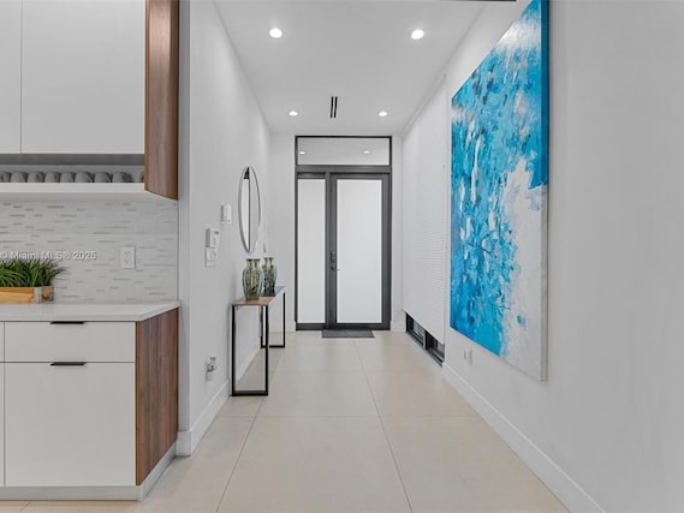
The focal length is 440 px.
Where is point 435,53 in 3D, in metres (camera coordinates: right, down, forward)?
(0.79, -1.71, 3.74)

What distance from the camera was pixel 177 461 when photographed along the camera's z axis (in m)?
2.36

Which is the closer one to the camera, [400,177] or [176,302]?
[176,302]

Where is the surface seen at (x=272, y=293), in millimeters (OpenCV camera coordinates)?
(-697, 371, 4373)

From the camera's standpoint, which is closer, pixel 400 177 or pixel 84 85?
pixel 84 85

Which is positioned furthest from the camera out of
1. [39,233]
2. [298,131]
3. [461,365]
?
[298,131]

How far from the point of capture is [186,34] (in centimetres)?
252

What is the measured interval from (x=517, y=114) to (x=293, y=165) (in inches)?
162

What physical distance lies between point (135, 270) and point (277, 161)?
402 centimetres

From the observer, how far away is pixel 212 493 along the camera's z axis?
2054mm

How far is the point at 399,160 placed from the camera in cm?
626

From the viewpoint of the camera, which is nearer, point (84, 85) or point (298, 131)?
point (84, 85)

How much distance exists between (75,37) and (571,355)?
275 cm

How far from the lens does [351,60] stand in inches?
152

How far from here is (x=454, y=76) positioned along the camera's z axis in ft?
12.1

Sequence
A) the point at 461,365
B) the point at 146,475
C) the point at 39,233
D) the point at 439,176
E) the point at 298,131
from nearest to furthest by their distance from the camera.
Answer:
1. the point at 146,475
2. the point at 39,233
3. the point at 461,365
4. the point at 439,176
5. the point at 298,131

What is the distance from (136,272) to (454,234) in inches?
93.1

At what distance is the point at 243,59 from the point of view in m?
3.85

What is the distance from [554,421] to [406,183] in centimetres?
415

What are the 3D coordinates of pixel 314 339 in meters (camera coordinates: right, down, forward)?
(-0.36, 1.07, 5.69)

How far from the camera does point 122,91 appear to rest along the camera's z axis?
211 centimetres

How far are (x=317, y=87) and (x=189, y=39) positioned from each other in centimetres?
211

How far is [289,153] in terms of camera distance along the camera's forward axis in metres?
6.18
